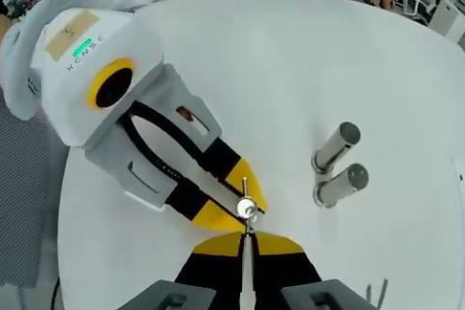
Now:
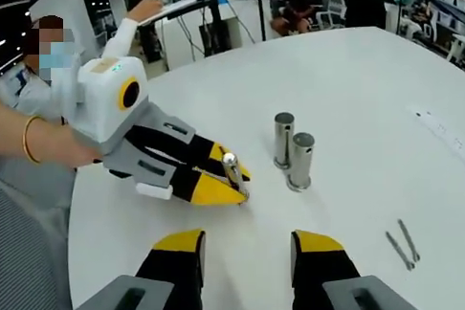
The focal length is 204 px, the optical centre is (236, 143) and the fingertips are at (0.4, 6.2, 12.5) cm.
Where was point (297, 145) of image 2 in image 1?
[349, 179]
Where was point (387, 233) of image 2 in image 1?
[369, 287]
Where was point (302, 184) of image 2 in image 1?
[327, 202]
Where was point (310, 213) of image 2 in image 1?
[319, 234]
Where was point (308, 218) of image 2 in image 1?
[314, 240]
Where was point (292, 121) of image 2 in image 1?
[355, 141]
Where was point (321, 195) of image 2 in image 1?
[340, 221]
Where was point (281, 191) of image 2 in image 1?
[303, 198]
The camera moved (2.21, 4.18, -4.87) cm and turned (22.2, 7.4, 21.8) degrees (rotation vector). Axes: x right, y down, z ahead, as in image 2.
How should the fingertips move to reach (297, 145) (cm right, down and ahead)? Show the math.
In image 1: (349, 179)
Lens distortion: noticeable, but triangulation still works here
Without the rotation = (349, 179) rotated by (-22.2, -7.4, -21.8) degrees = (347, 218)
Parallax in y = 218 - 145 = 73 px
Pixels from centre = 218 - 143 = 75 px
Depth = (focal length × move down - pixels from centre × move ahead) / parallax = (204 × 4.18 - 75 × (-4.87)) / 73 = (852.72 - (-365.25)) / 73 = 1217.97 / 73 = 16.7 cm
Right of the camera = (x - centre x) × depth / focal length = (297 - 236) × 16.7 / 204 = 5.0 cm
Down from the camera = (y - centre y) × depth / focal length = (145 - 143) × 16.7 / 204 = 0.2 cm
Offset = (right, down, depth) - fingertips = (5.0, 0.2, 16.7) - (0.4, 6.2, 12.5) = (4.6, -6.0, 4.2) cm
Between the fingers? no
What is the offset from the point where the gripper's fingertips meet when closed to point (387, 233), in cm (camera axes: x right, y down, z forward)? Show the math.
In image 1: (369, 287)
Lens distortion: too large to triangulate
Estimated depth ≈ 14.6 cm
Right of the camera ≈ 15.0 cm
Down from the camera ≈ 9.0 cm
Offset = (right, down, depth) - fingertips = (15.0, 9.0, 14.6) - (0.4, 6.2, 12.5) = (14.6, 2.8, 2.1) cm
Between the fingers? no
